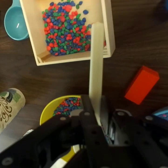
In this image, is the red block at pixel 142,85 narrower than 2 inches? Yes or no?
yes
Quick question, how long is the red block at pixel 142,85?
2.6 inches
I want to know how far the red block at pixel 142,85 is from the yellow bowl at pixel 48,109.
7.1 inches
